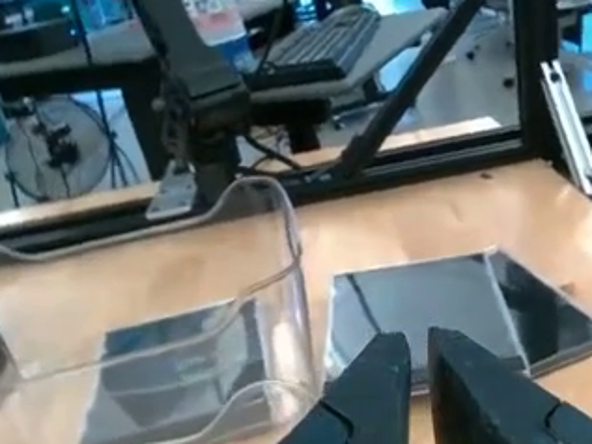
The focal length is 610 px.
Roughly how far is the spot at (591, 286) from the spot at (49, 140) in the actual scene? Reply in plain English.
Roughly 324cm in a straight line.

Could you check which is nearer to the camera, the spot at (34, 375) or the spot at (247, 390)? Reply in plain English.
The spot at (247, 390) is nearer the lens.

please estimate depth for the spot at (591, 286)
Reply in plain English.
43cm from the camera.

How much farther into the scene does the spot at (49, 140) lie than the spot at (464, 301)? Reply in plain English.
It's 285cm deeper.

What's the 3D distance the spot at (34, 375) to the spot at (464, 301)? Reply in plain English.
approx 33cm

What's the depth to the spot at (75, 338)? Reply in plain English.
About 52cm.

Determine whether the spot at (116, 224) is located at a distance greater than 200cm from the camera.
No.

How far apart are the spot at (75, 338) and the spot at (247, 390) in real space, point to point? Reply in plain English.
That's roughly 19cm.

